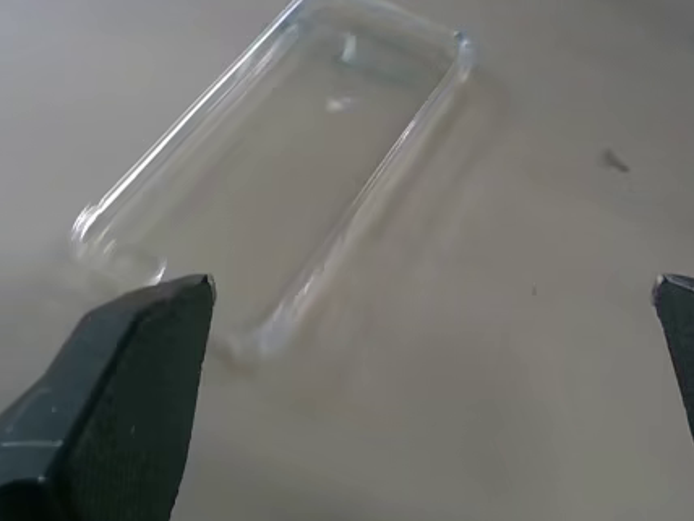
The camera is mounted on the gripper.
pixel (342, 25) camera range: 20.5 centimetres
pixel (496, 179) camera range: 17.3 centimetres
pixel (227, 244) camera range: 16.3 centimetres
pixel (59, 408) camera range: 6.2 centimetres
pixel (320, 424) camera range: 13.5 centimetres
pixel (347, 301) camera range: 15.5 centimetres
